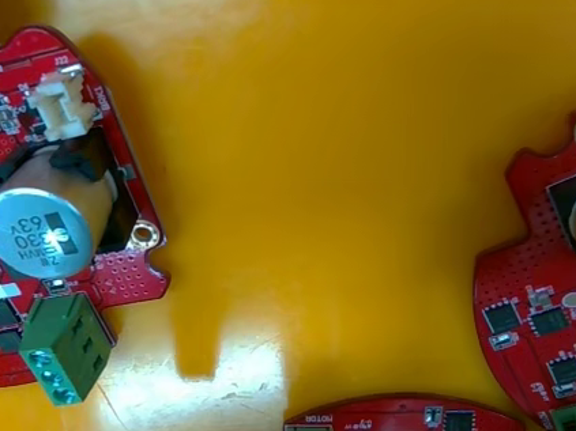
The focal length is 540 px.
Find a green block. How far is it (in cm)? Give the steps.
Position in the image: (66, 347)
Endpoints: (41, 299), (88, 392)
Apparent span = sqrt((88 - 41)**2 + (392 - 299)**2) = 104 px
Real span ~ 2.0 cm
Depth = focal length * real span / apparent span = 540 * 2.0 / 104 = 10.4 cm
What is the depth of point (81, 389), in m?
0.10
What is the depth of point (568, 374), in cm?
11.0
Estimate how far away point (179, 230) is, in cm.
10.2
